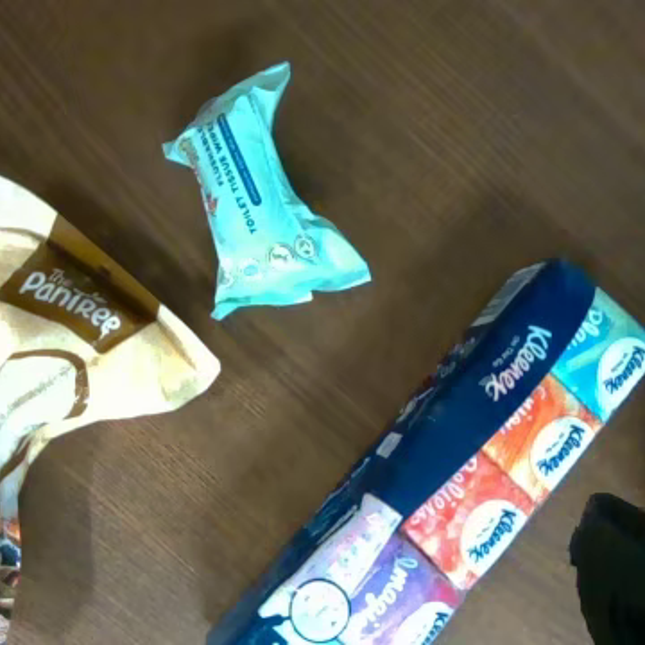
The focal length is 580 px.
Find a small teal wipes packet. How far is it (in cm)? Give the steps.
Pixel: (287, 257)
Opposite edges: (224, 94), (294, 303)
Apparent size = sqrt((294 - 224)**2 + (303 - 94)**2) = 220 px
Real size ~ 10.9 cm
Distance = focal length * real size / apparent size = 580 * 10.9 / 220 = 28.7 cm
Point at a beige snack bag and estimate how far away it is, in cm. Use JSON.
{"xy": [85, 357], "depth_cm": 27.1}
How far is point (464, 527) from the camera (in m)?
0.270
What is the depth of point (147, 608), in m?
0.302
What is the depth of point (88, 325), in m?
0.270
